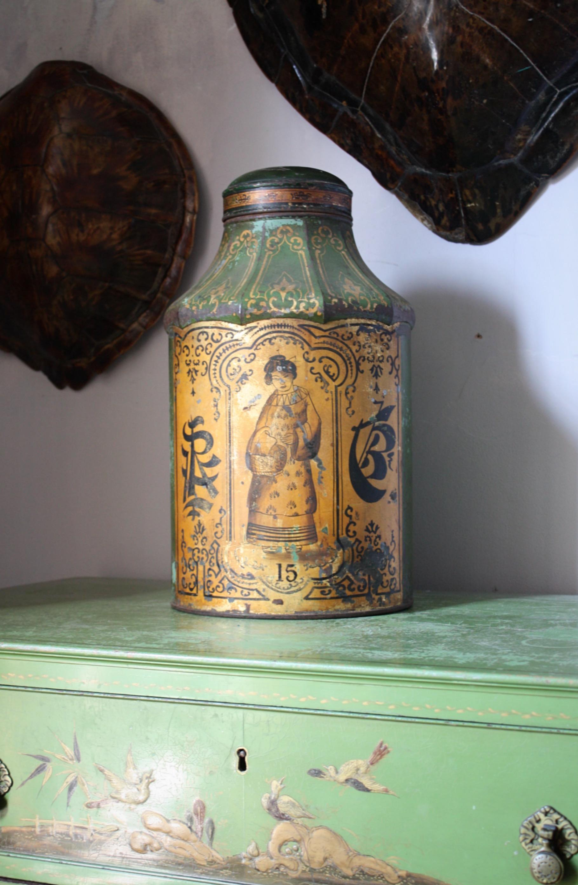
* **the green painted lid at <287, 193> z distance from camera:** 1.3 m
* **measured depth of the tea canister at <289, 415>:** 1.2 m
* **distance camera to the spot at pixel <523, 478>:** 1.4 m
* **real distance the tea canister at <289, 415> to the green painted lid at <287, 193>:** 0.2 m
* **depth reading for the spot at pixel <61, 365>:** 1.6 m
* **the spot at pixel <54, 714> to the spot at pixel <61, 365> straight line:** 0.6 m
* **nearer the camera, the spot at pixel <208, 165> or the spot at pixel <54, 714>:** The spot at pixel <54, 714>
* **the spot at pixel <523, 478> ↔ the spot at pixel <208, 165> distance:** 0.5 m
